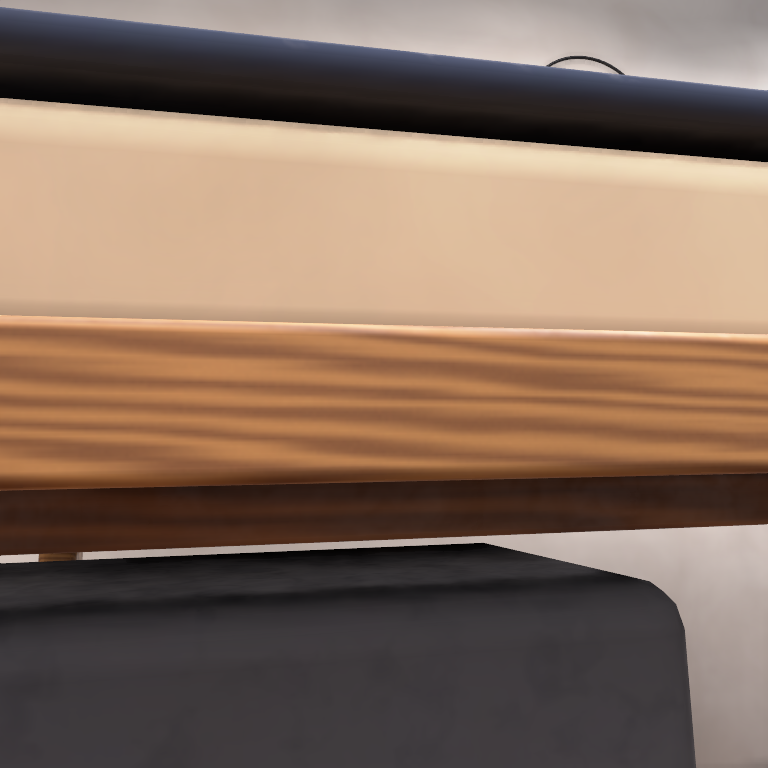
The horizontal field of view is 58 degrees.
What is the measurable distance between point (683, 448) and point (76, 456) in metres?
0.382

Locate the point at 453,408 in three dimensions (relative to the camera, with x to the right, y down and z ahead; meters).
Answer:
(0.044, 0.015, 0.434)

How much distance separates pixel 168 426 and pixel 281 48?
355 mm

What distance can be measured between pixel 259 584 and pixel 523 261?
34.9 cm

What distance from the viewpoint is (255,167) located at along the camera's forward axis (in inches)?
21.86

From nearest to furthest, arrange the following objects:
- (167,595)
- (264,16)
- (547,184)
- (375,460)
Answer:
(375,460) < (167,595) < (547,184) < (264,16)

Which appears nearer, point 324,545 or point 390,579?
point 390,579

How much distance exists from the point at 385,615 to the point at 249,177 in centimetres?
35.4

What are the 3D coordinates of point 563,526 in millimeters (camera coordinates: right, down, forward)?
(131, 104, 501)

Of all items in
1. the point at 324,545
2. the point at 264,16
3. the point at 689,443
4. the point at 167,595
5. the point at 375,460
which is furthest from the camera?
the point at 264,16

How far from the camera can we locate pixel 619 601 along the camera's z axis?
0.524 m

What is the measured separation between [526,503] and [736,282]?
1.036 ft

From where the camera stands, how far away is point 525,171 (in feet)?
1.994

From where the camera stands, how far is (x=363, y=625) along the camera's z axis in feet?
1.570

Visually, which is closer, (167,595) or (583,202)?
(167,595)

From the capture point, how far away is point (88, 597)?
1.678 feet

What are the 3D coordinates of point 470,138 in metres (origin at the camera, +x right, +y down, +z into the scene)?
(0.079, -0.225, 0.630)

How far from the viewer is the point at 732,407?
475 millimetres

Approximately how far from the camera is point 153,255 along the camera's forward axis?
1.734 ft

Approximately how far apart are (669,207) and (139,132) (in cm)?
46.5

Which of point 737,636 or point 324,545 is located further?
point 737,636

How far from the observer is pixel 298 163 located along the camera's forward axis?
563 millimetres

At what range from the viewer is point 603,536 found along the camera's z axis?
2.067 m
